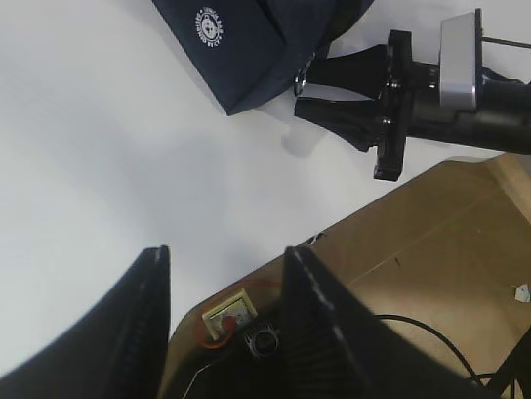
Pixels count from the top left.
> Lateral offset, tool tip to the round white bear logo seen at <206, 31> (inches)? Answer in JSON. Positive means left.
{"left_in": 0.6}
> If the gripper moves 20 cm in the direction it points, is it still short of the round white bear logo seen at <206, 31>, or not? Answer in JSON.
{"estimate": true}
